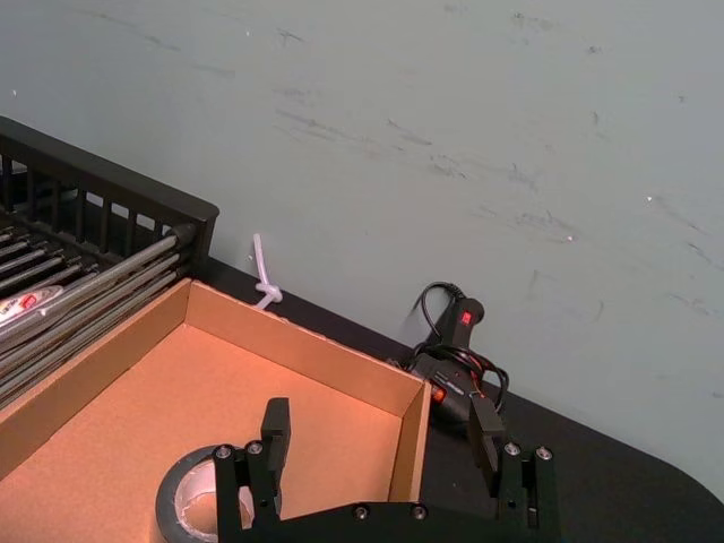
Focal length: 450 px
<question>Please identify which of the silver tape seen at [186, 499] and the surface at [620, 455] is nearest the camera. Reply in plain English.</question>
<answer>Of the silver tape seen at [186, 499] and the surface at [620, 455], the one in front from the camera's view is the silver tape seen at [186, 499].</answer>
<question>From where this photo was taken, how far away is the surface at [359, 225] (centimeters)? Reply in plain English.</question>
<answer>The surface at [359, 225] has a depth from the camera of 40.1 cm.</answer>
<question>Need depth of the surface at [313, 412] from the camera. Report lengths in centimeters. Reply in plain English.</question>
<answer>The surface at [313, 412] has a depth from the camera of 31.6 cm.</answer>
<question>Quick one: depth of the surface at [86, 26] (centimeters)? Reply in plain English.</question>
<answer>In camera coordinates, the surface at [86, 26] has a depth of 39.6 cm.</answer>
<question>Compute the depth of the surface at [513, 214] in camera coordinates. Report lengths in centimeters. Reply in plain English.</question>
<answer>The camera sees the surface at [513, 214] at a depth of 36.6 cm.</answer>
